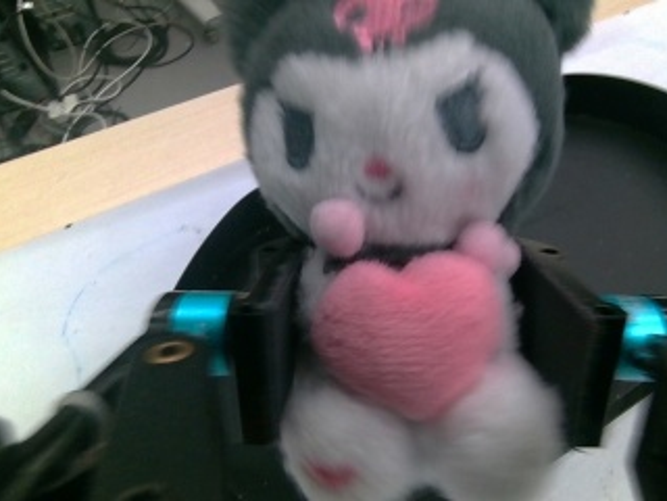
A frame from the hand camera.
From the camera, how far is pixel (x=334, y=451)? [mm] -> 71 millimeters
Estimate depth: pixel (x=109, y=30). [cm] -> 133.5 centimeters
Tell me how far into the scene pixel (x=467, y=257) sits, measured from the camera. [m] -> 0.067 meters
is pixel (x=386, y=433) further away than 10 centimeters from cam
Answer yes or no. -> No
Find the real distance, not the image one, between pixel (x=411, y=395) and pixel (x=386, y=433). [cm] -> 0.8 centimeters
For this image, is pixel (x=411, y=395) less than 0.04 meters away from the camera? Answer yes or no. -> No
